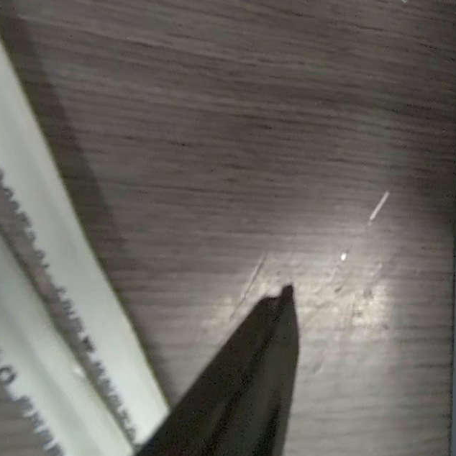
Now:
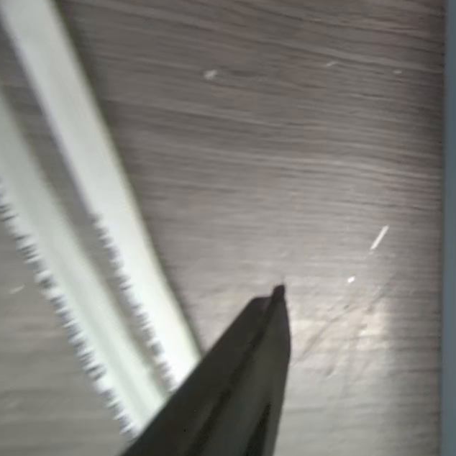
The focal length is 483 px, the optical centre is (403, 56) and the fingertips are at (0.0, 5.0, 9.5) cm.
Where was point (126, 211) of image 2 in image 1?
[42, 166]
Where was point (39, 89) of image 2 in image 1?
out of view
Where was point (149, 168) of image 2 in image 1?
[75, 112]
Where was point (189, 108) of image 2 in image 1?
[129, 35]
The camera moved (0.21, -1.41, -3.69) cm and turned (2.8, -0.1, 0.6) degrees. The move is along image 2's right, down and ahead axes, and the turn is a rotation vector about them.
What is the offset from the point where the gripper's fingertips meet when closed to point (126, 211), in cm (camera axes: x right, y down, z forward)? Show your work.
Same point in image 1: (42, 166)
Lens distortion: small
With the camera's turn undone = (42, 166) rotated by (-2.8, 0.1, -0.6) degrees = (40, 195)
Shift in x = 40 - 126 = -86 px
Pixels from centre = 40 - 403 = -363 px
Depth = (focal length * move right - pixels from centre * move ahead) / shift = (483 * 0.21 - (-363) * (-3.69)) / (-86) = (101.43 - 1339.47) / (-86) = -1238.04 / (-86) = 14.4 cm
Right of the camera: about -8.3 cm
Down from the camera: about 4.3 cm
Offset = (right, down, depth) - fingertips = (-8.3, 4.3, 14.4) - (0.0, 5.0, 9.5) = (-8.3, -0.7, 4.9) cm
Would the fingertips close on that exact spot? no
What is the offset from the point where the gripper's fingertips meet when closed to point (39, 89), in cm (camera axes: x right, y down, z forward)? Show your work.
Same point in image 1: out of view, so can't triangulate
Estimated depth: about 13.7 cm
Right of the camera = (x - centre x) * depth / focal length = (39 - 403) * 13.7 / 483 = -10.3 cm
Down from the camera = (y - centre y) * depth / focal length = (89 - 56) * 13.7 / 483 = 0.9 cm
Offset = (right, down, depth) - fingertips = (-10.3, 0.9, 13.7) - (0.0, 5.0, 9.5) = (-10.3, -4.1, 4.2) cm
Would the fingertips close on that exact spot? no
